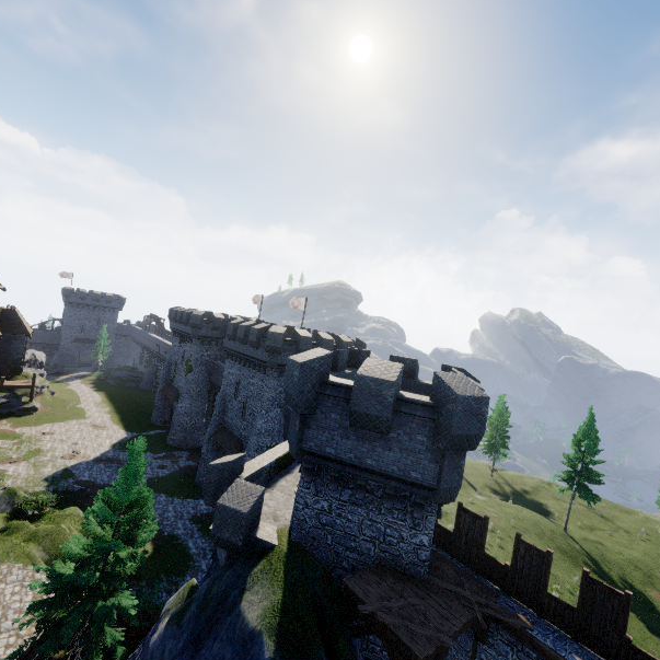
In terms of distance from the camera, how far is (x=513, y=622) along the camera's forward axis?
33.6 ft

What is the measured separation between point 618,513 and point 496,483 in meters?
17.1

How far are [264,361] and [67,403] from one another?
41.8m

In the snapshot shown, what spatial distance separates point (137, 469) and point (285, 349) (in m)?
15.4

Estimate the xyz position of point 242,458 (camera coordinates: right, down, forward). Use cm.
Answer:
(-422, 623, 1706)

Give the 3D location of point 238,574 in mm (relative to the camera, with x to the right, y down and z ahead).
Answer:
(-3289, 8785, 12715)

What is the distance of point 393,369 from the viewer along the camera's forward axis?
11869 mm

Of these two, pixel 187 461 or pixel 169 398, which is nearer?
pixel 187 461

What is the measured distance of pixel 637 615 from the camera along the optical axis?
31.3 meters

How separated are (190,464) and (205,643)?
31902mm

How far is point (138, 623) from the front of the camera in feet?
57.9

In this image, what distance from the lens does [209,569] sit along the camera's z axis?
55.4ft

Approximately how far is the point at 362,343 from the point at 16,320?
160 ft

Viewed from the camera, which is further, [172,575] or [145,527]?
[172,575]

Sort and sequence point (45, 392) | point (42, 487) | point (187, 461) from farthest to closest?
point (45, 392) → point (187, 461) → point (42, 487)

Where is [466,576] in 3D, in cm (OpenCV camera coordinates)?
(469, 847, 1203)

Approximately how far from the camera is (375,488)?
12.2 metres

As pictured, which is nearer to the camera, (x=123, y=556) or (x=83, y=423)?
(x=123, y=556)

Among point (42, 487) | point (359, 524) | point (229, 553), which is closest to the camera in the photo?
point (359, 524)

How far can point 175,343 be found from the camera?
51.8 metres

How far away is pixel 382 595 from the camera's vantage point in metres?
10.6

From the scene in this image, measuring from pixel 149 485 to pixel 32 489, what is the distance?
894 cm

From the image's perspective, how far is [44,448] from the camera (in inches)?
1506
